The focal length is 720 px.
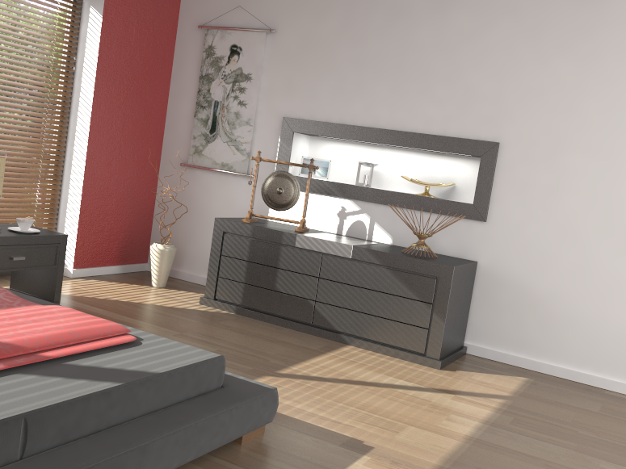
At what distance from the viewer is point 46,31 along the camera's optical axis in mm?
4844

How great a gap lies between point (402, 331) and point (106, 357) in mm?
2177

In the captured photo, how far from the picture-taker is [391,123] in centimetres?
486

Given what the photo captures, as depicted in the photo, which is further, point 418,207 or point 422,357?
point 418,207

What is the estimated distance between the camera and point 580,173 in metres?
4.30

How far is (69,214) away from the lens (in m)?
5.19

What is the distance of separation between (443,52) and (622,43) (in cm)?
108

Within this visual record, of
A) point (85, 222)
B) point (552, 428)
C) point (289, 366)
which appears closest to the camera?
point (552, 428)

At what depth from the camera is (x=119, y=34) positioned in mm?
5173

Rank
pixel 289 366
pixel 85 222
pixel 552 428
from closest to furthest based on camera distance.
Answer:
1. pixel 552 428
2. pixel 289 366
3. pixel 85 222

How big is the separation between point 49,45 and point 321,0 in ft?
6.29

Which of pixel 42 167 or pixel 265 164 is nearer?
pixel 42 167

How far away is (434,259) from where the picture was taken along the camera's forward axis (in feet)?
14.1

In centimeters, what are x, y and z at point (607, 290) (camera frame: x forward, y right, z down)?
(424, 175, 33)

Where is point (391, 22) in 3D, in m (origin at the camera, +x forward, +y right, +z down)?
(4.85, 0.53, -1.44)

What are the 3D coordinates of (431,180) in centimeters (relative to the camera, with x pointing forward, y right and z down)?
(500, 83, -38)

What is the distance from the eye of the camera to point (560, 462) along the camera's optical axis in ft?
9.75

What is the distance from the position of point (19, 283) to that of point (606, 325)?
3598 mm

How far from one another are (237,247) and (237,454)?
2.33m

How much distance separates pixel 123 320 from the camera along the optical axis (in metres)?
4.20

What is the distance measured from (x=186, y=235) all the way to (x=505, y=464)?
3.47 metres

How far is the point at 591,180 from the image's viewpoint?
427 cm

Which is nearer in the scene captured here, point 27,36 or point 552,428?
point 552,428
